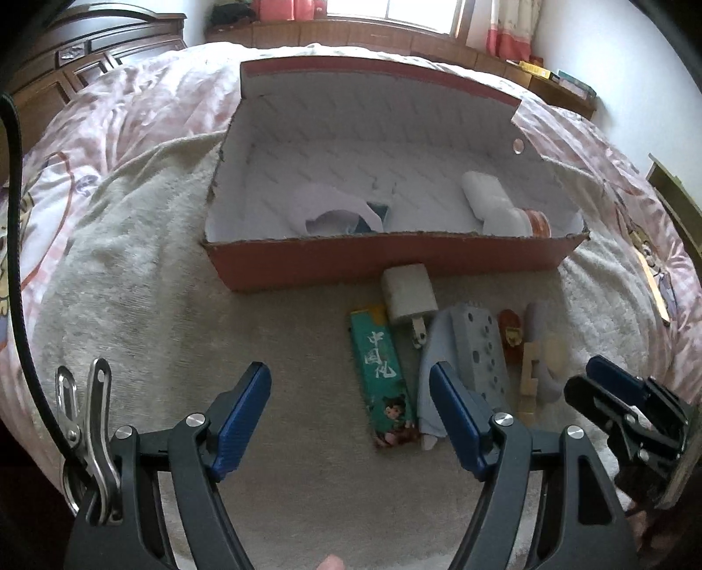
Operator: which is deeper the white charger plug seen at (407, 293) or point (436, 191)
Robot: That's point (436, 191).
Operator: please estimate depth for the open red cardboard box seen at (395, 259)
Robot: Approximately 5.7 in.
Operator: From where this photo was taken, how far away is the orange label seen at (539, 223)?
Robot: The orange label seen at (539, 223) sits about 6.2 in away.
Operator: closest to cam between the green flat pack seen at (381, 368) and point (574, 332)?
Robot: The green flat pack seen at (381, 368) is nearer the lens.
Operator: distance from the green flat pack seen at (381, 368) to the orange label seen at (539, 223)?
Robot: Approximately 6.0 in.
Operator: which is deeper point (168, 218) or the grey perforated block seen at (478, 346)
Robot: Probably point (168, 218).
